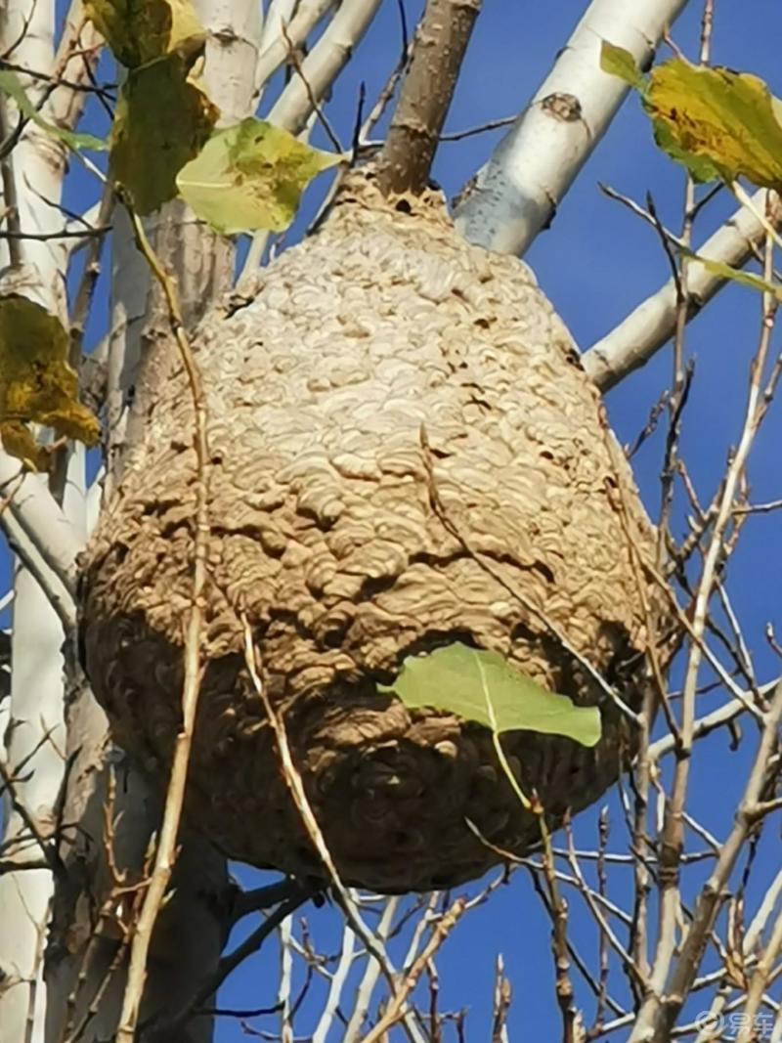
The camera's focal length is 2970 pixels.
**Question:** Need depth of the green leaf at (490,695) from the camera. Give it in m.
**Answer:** Around 1.427 metres.

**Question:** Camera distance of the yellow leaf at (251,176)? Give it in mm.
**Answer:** Estimated at 1464 millimetres.

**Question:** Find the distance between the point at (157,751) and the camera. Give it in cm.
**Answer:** Depth: 178.4 centimetres.

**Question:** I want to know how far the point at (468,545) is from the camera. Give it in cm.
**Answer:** Depth: 168.9 centimetres.

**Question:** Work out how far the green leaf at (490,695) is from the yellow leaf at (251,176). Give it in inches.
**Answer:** roughly 11.1 inches

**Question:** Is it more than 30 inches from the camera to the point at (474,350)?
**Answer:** yes

